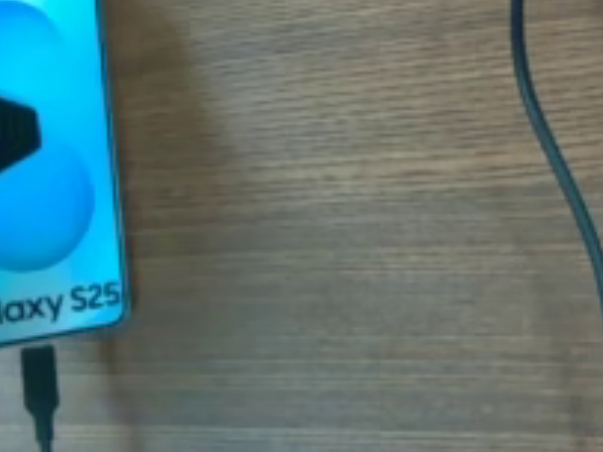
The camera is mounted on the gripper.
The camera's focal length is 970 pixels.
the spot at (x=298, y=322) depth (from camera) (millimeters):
345
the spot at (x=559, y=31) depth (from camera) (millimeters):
307
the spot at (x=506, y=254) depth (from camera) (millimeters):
321
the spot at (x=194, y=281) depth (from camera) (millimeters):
355
